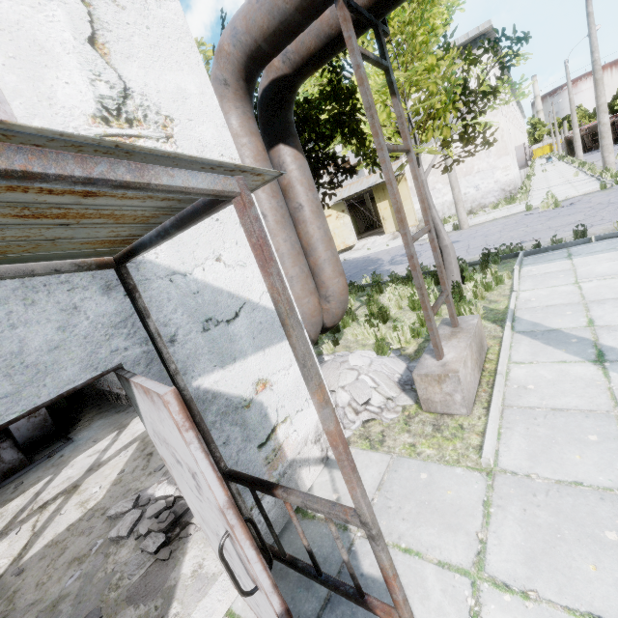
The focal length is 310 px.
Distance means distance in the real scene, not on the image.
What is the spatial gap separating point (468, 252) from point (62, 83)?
12151 millimetres

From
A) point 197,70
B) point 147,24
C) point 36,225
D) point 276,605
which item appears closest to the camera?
point 36,225

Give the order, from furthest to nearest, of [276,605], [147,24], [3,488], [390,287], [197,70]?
[390,287] > [3,488] > [197,70] > [147,24] > [276,605]

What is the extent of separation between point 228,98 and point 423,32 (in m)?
4.08

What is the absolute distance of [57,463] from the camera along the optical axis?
6.46 metres

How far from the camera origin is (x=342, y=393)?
186 inches

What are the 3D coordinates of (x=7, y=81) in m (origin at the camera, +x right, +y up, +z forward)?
(-1.94, 1.46, 1.99)

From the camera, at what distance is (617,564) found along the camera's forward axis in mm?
2043

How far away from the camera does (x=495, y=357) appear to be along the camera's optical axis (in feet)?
15.4

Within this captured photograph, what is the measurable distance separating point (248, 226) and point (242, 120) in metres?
3.61

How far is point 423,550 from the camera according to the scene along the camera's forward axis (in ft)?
8.31

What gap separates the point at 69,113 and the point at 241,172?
6.23 ft

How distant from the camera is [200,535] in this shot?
3365mm

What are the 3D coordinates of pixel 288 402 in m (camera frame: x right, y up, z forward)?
(-0.24, -1.06, 3.51)

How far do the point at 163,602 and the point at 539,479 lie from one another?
11.7ft

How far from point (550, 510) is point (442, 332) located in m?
2.59

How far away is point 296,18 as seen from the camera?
10.9ft

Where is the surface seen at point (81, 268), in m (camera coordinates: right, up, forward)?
(-1.51, 0.27, 2.05)

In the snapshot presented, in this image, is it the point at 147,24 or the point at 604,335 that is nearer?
the point at 147,24

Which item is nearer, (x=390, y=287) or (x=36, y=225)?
(x=36, y=225)

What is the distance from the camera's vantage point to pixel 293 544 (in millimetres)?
2996

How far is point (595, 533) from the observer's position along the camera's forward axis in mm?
2240

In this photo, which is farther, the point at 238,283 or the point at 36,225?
the point at 238,283
